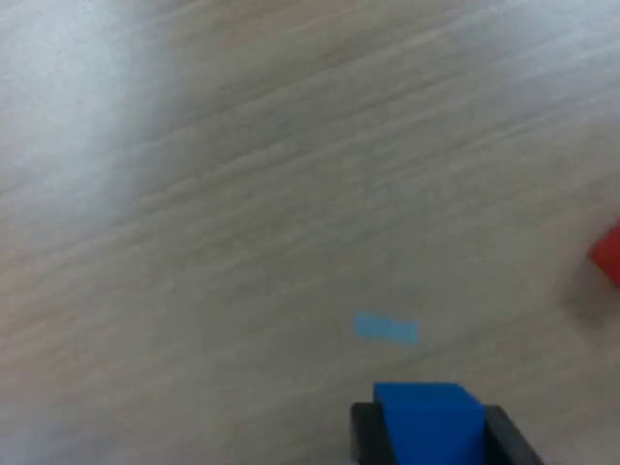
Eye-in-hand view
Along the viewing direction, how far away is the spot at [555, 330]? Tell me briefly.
The range from the camera to the spot at [555, 330] is 21.1cm.
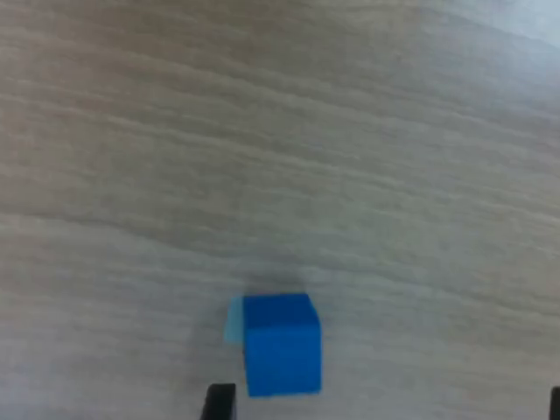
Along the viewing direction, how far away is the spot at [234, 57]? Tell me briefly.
The range from the camera to the spot at [234, 57] is 17.7cm.
